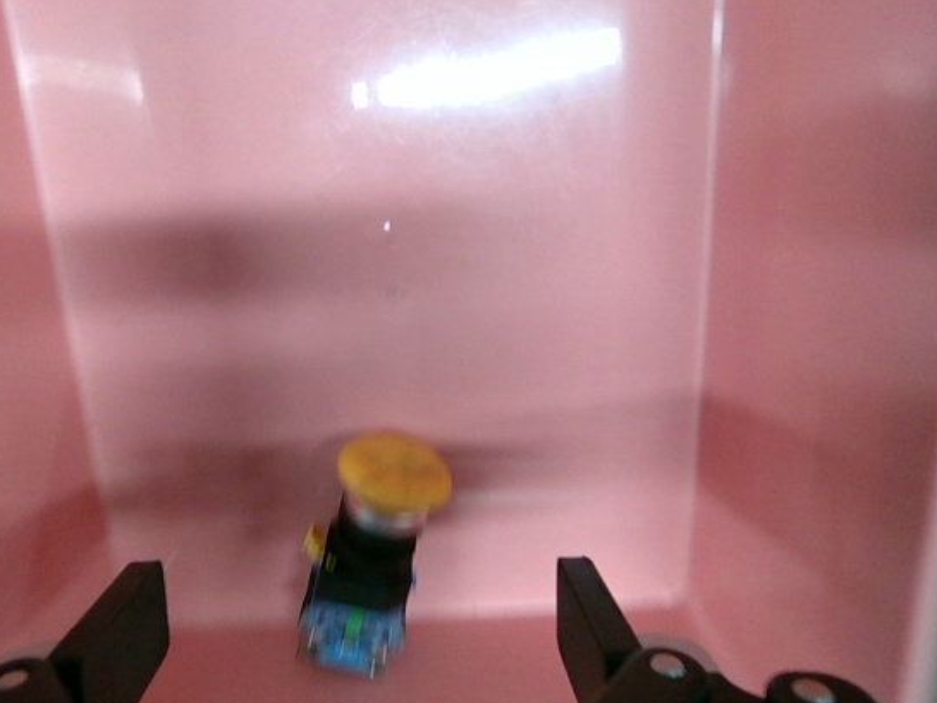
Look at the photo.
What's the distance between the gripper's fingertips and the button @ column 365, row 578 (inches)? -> Approx. 2.4 inches
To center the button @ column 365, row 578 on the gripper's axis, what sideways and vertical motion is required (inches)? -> 0.1 inches to the left and 1.1 inches down
